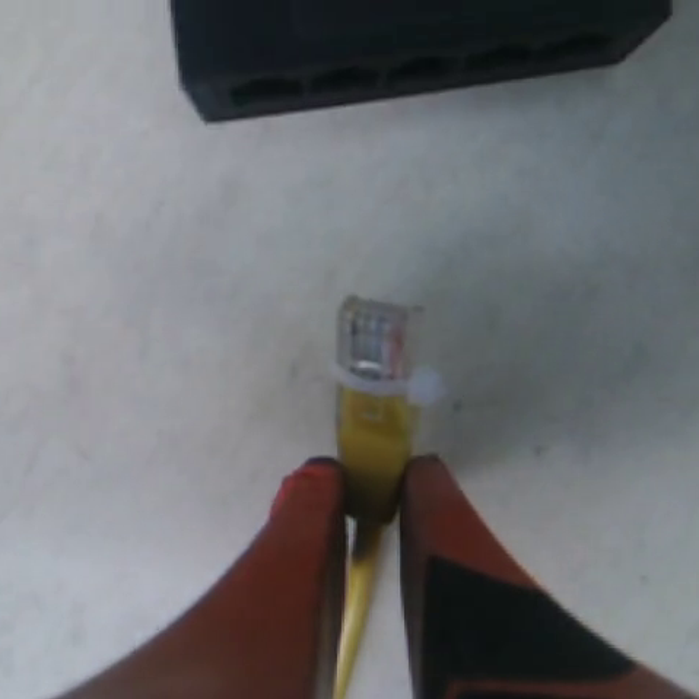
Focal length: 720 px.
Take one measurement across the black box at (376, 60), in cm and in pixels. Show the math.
True size ≈ 8.1 cm
Endpoints: (178, 60), (619, 60)
Apparent size = 619 - 178 = 441 px
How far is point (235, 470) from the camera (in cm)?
14.1
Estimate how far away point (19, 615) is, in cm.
13.9
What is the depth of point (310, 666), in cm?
6.5
